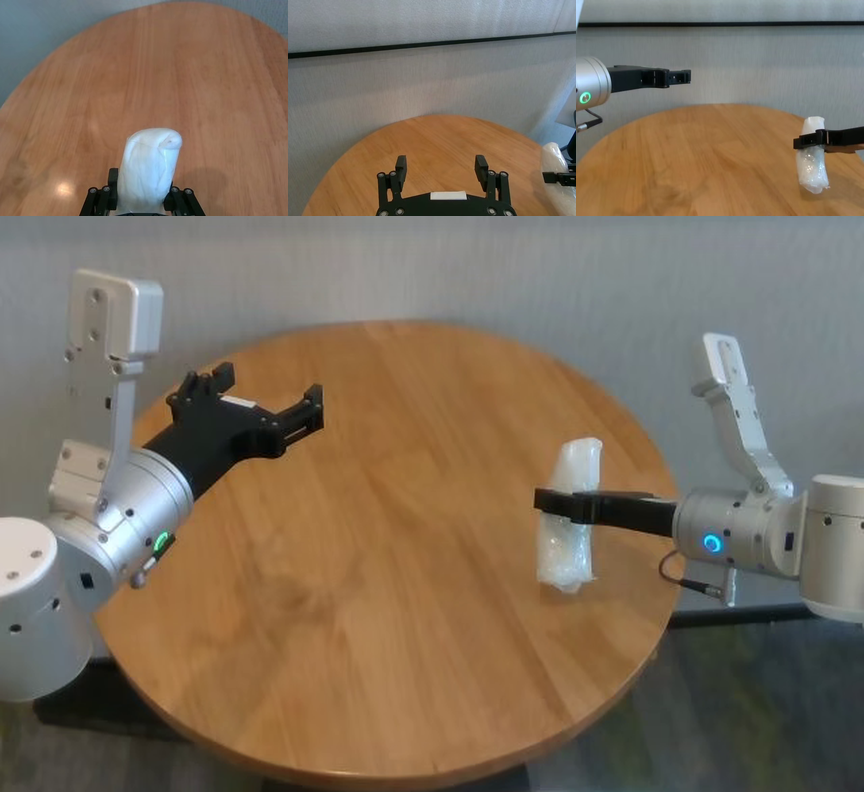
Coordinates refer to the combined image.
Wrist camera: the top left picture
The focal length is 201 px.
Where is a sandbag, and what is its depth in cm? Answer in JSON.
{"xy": [148, 160], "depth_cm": 13.2}
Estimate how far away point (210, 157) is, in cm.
22.1
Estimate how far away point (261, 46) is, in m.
0.262
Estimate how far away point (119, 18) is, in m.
0.463
